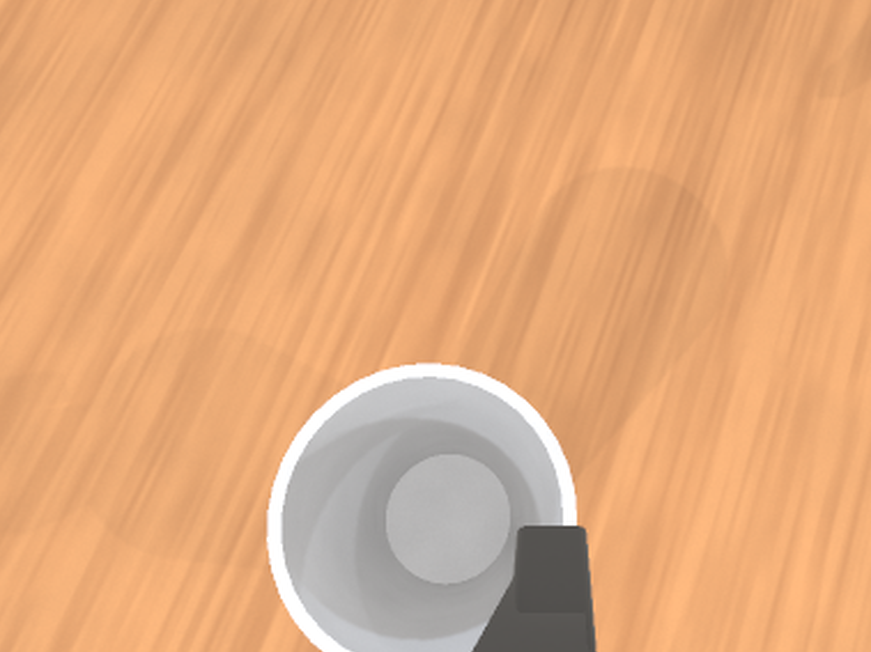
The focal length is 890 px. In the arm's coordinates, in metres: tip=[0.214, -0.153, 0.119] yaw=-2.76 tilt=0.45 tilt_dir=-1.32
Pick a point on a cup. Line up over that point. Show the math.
Cup: at (410, 517)
Where the gripper would land: (622, 532)
Offset right in the image ≈ -0.071 m
Offset up in the image ≈ 0.005 m
Image right, in the arm's axes = (cos(yaw), sin(yaw)) = (cos(-2.76), sin(-2.76)) = (-0.928, -0.372)
Image up, in the arm's axes = (-sin(yaw), cos(yaw)) = (0.372, -0.928)
Move = offset right · image right + offset up · image up = -0.071 · (-0.928, -0.372) + 0.005 · (0.372, -0.928) = (0.068, 0.022) m
Target = tip + move = (0.214, -0.153) + (0.068, 0.022) = (0.282, -0.131) m
Distance to move = √(0.068² + 0.022²) = 0.071 m
Lined up already (within 0.02 m)? 0.071 ≥ 0.02, so no
